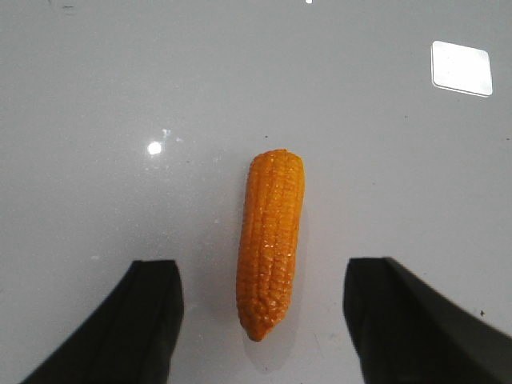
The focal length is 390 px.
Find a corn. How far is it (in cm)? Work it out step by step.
Pixel: (271, 241)
Edges: (257, 341), (280, 149)
Size in the image = √((280 - 257)² + (341 - 149)²) = 193 px
Real size ≈ 13.5 cm
Depth = focal length × real size / size in the image = 390 × 13.5 / 193 = 27.3 cm
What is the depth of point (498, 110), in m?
0.389
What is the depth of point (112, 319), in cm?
8.4
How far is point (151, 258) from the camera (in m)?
0.288
